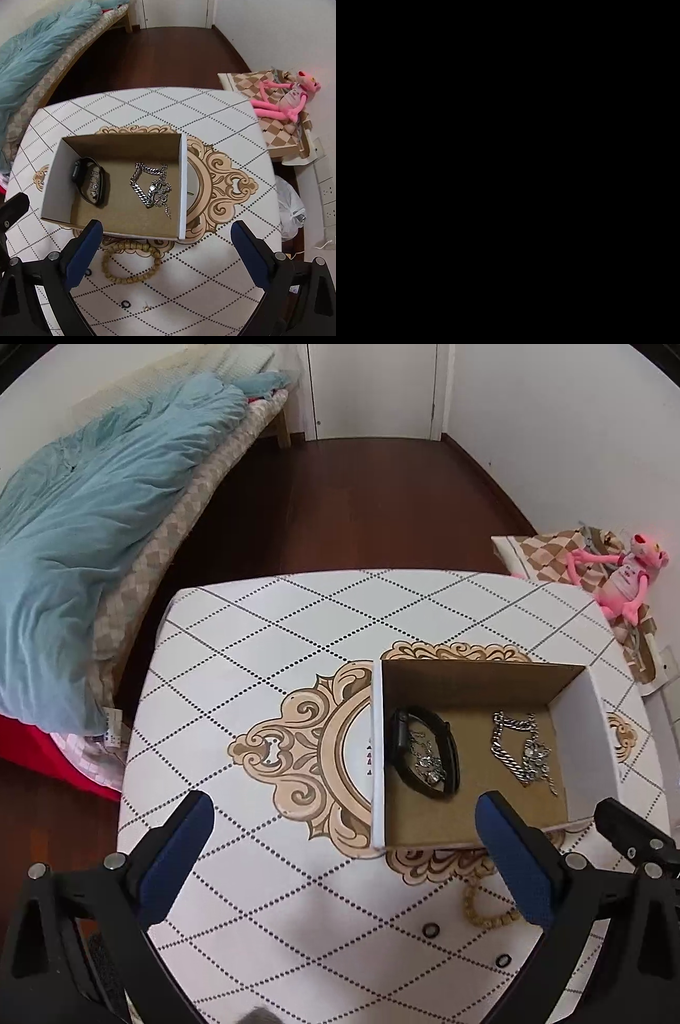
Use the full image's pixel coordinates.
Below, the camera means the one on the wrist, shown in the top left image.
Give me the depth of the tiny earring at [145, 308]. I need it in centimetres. 16.3cm.
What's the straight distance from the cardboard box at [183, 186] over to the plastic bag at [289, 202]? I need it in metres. 0.567m.
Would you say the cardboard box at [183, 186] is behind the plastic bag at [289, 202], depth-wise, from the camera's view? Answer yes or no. No.
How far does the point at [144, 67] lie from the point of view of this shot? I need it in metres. 1.094m.
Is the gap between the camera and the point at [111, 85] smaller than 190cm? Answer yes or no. Yes.
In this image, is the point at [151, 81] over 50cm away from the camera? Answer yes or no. Yes.
